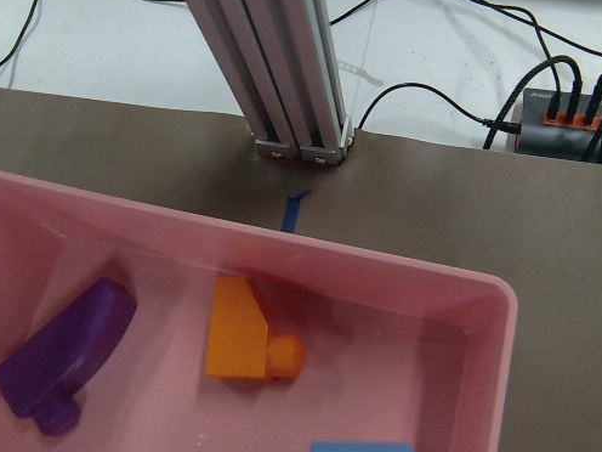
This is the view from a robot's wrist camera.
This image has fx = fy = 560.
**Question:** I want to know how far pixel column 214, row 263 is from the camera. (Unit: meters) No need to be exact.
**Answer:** From where the picture was taken, pixel column 214, row 263 is about 0.39 meters away.

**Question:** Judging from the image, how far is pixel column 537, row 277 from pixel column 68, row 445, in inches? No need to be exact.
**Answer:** distance from pixel column 537, row 277 to pixel column 68, row 445 is roughly 13 inches

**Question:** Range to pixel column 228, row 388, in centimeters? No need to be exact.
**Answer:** Pixel column 228, row 388 has a depth from the camera of 37 centimeters.

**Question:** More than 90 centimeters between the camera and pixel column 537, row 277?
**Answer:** no

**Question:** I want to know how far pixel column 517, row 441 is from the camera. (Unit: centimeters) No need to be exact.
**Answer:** The camera sees pixel column 517, row 441 at a depth of 34 centimeters.

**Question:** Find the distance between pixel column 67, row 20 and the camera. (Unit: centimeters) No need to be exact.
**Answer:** Measured from the camera, pixel column 67, row 20 is 65 centimeters away.

